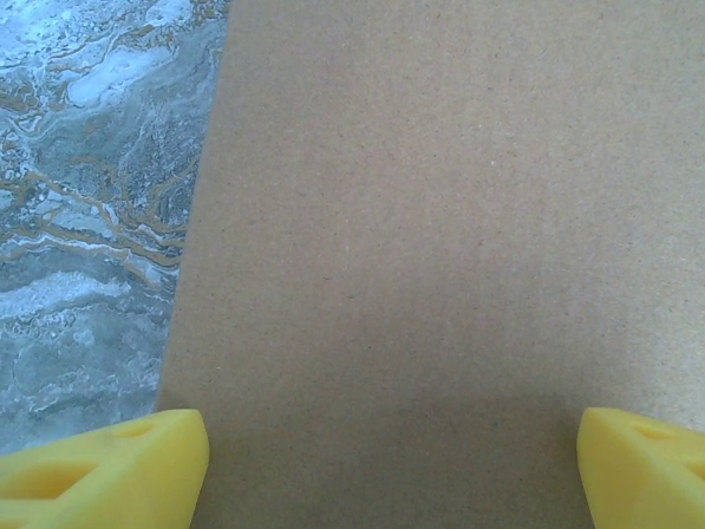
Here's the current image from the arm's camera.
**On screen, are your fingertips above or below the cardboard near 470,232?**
The fingertips appear below the cardboard near 470,232 in the picture.

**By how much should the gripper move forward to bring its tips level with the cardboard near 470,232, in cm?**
3.0 centimetres forward.

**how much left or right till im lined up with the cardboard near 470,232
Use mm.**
Roughly 18 millimetres right for the cardboard near 470,232.

